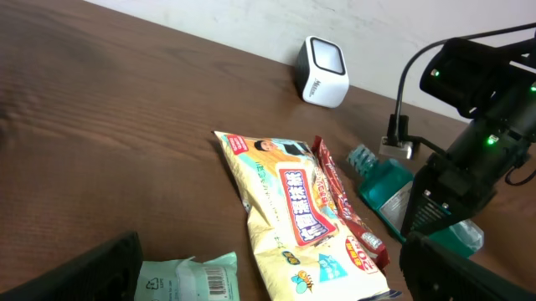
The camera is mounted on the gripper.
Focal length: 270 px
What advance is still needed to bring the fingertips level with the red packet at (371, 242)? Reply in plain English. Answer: About 13.8 cm, forward only.
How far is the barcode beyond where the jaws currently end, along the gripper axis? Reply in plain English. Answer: 7.0 cm along the approach axis.
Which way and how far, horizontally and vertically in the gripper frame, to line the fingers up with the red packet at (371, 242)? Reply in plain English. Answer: Move 10.5 cm to the right and 13.6 cm down.
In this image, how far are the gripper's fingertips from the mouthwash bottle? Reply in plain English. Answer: Roughly 29.0 cm.
